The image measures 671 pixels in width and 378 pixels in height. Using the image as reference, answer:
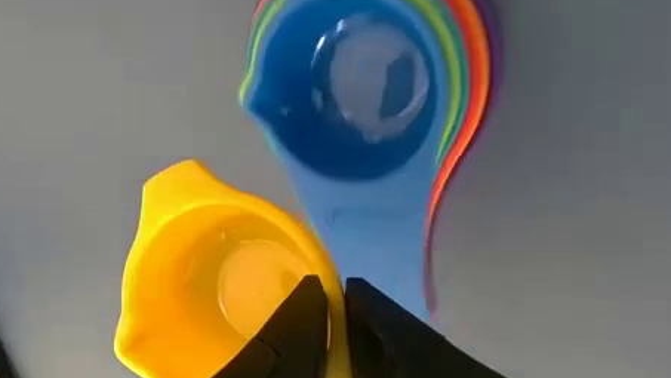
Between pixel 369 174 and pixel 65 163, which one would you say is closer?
pixel 369 174

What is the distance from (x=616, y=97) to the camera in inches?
6.98

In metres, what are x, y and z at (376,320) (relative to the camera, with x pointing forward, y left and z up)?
(0.079, -0.007, -0.022)

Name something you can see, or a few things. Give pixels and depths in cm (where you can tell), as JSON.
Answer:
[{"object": "bowl", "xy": [328, 372]}, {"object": "yellow cup", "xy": [206, 291], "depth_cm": 12.5}]

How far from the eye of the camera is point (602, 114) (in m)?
0.181

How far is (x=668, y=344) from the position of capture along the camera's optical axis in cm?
20.1

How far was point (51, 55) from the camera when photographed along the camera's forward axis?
28.8cm

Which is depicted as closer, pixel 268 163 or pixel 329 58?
pixel 329 58

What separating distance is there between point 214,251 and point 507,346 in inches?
6.50

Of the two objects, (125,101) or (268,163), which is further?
(125,101)

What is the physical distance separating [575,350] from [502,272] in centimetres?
4.7

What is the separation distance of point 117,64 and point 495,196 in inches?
8.42

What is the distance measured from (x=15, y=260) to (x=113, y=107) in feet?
0.731

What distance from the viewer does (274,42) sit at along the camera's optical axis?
0.151m

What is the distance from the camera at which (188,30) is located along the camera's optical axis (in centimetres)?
23.7

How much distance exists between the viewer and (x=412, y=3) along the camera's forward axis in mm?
139

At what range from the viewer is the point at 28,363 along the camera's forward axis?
1.520ft

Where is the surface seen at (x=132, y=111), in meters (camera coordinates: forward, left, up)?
(0.276, 0.120, 0.046)
